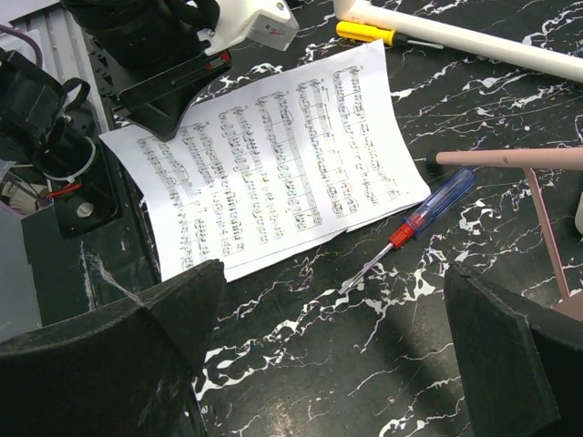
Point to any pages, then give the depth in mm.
column 266, row 174, 461 millimetres
